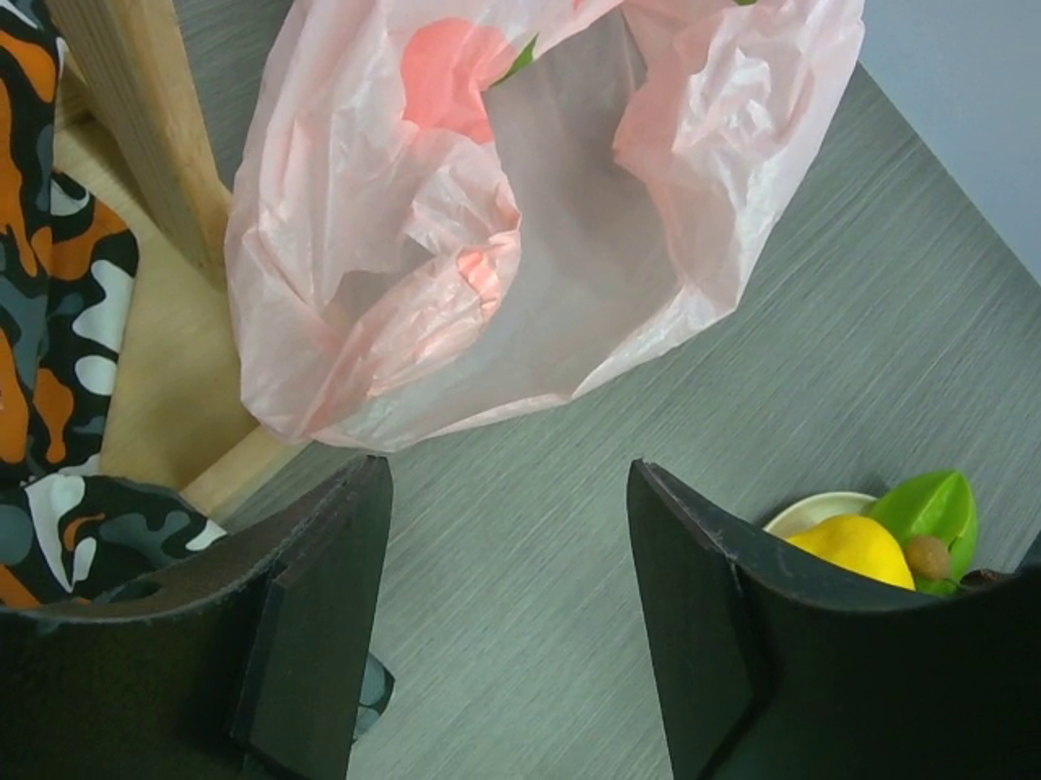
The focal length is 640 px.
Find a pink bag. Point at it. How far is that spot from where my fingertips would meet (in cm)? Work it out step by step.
Where the fingertips would meet: pixel (507, 471), depth ~ 14.9 cm
Pink bag: pixel (407, 312), depth ~ 23.0 cm
Ahead = object depth - fingertip depth = 23.0 - 14.9 = 8.1 cm
Right of the fingertips ~ -3.8 cm
Down from the fingertips ~ -4.7 cm
Straight-line distance = sqrt(ahead**2 + right**2 + down**2) = sqrt(8.1**2 + (-3.8)**2 + (-4.7)**2) = 10.1 cm
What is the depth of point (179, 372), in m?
0.35
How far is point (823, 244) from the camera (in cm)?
49.9
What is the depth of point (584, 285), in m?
0.43
